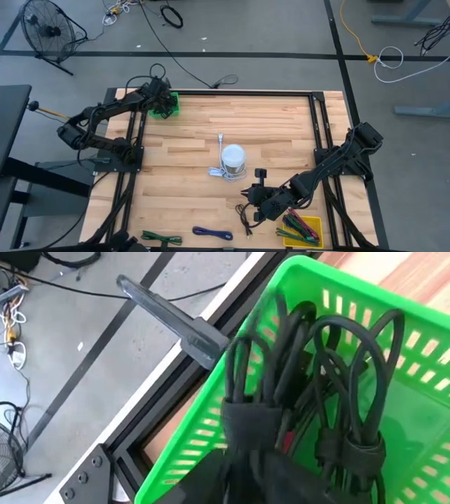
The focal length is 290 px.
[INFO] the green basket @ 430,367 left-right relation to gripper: right
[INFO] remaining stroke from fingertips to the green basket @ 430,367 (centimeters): 3.3
